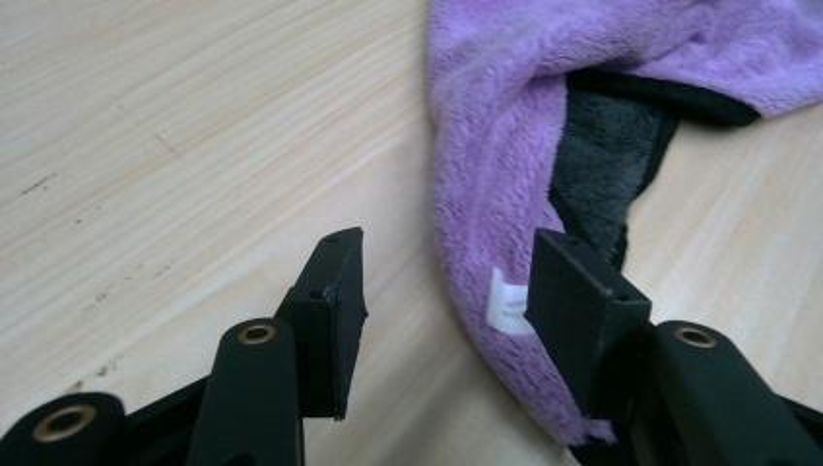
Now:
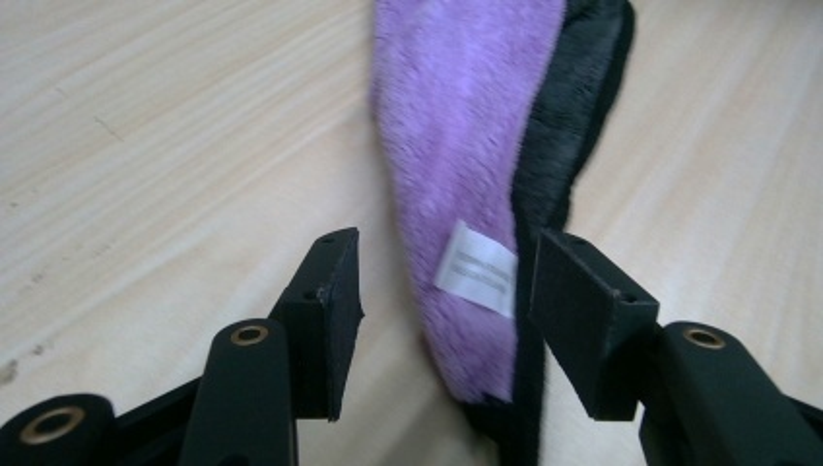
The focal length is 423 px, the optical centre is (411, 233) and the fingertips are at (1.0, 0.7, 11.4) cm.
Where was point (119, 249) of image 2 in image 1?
[179, 269]
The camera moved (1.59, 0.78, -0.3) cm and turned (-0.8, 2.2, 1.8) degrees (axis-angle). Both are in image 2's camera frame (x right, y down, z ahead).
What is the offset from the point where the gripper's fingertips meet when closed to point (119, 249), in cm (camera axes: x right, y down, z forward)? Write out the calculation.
Match in image 1: (179, 269)
Lens distortion: small
Corrected for the turn = (179, 269) rotated by (0.8, -2.2, -1.8) degrees = (159, 271)
Parallax in x = 159 - 119 = 40 px
Pixels from centre = 159 - 411 = -252 px
Depth = (focal length · move right - pixels from centre · move ahead) / parallax = (423 · 1.59 - (-252) · (-0.3)) / 40 = (672.57 - 75.6) / 40 = 596.97 / 40 = 14.9 cm
Right of the camera = (x - centre x) · depth / focal length = (119 - 411) · 14.9 / 423 = -10.3 cm
Down from the camera = (y - centre y) · depth / focal length = (249 - 233) · 14.9 / 423 = 0.6 cm
From the fingertips = (right, down, depth) - fingertips = (-10.3, 0.6, 14.9) - (1.0, 0.7, 11.4) = (-11.3, -0.1, 3.5) cm
Would closing now pinch that exact spot? no
